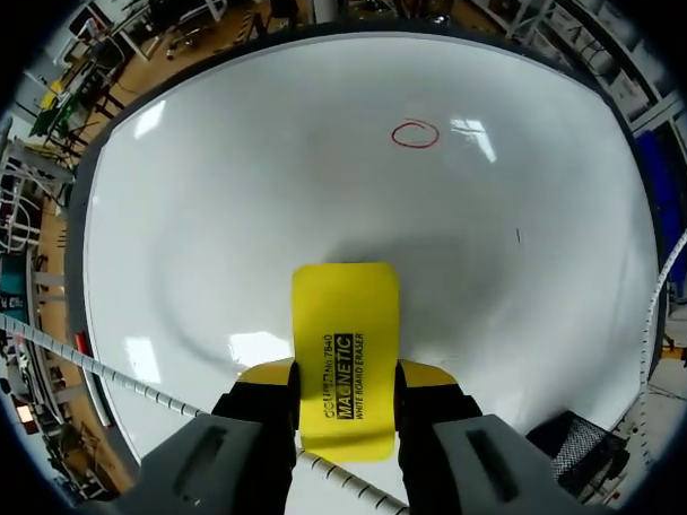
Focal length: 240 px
<question>How far back from the lens is pixel <318, 313> (inches)?</question>
<answer>3.7</answer>
<question>Guess how far the eraser seen at <344, 323> is from the lens. In inches, please.</question>
<answer>3.7</answer>
<question>i need the depth for pixel <381, 58>
In inches, please.</question>
<answer>6.4</answer>
<question>Checking: how far is pixel <314, 76> from my camera right now (inches)?</question>
<answer>6.4</answer>
<question>How far is it from pixel <366, 112> over to pixel <366, 330> (inches)?</question>
<answer>6.0</answer>
